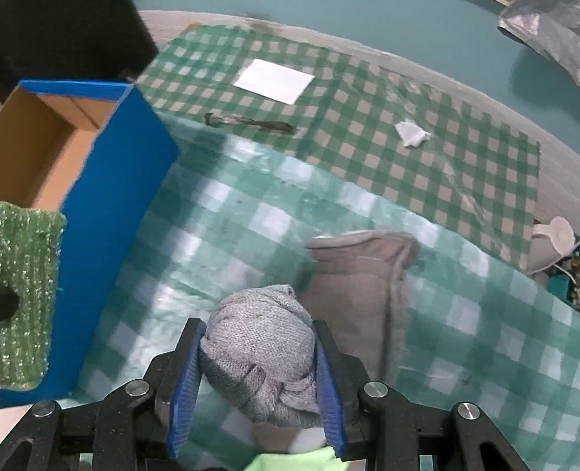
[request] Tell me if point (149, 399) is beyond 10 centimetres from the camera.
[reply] no
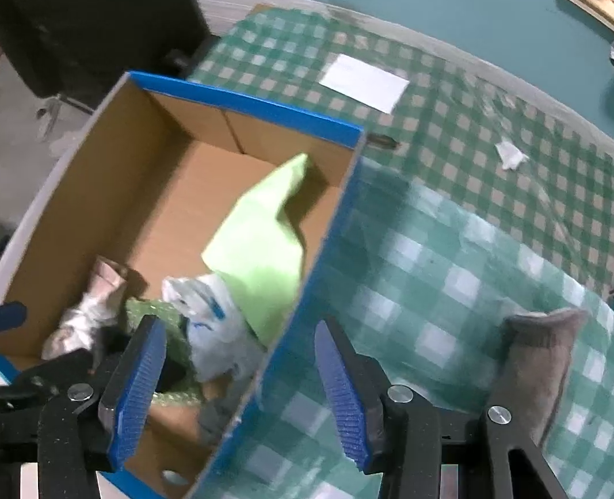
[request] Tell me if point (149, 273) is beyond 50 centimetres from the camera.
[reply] no
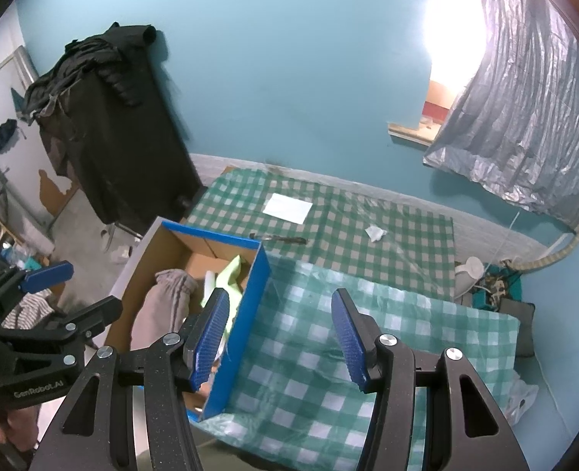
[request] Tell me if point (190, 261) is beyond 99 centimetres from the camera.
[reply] no
